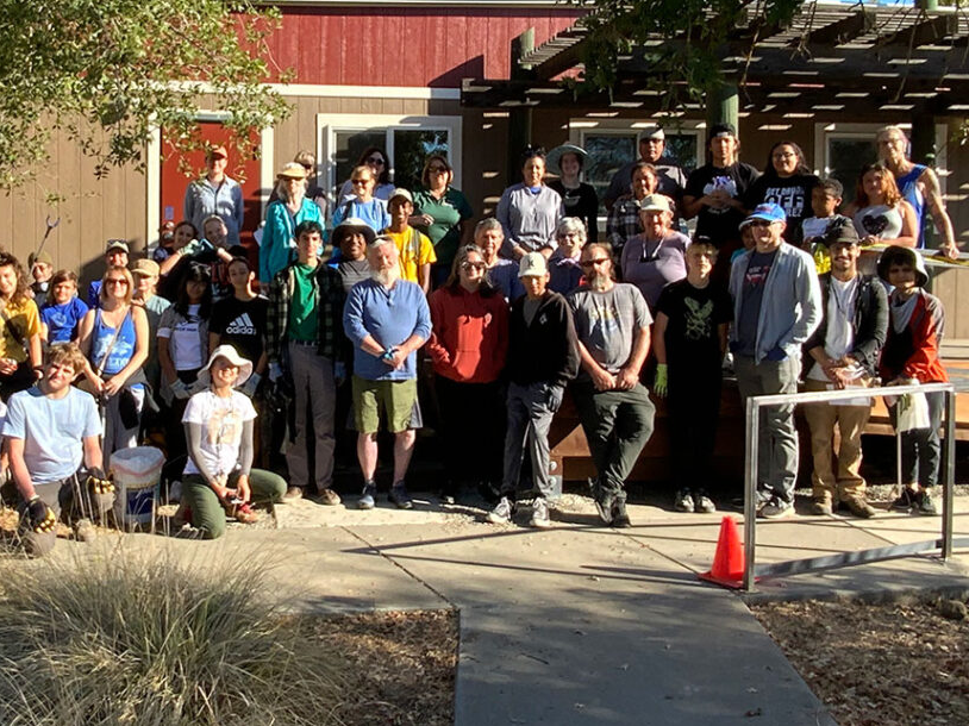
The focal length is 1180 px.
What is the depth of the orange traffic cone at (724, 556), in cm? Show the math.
Opposite edges: (734, 518), (712, 583)
Actual size ≈ 34.8 cm
Size in the image = √((734 − 712)² + (583 − 518)²) = 69 px
Depth = focal length × actual size ÷ size in the image = 1180 × 34.8 ÷ 69 = 595.1 cm
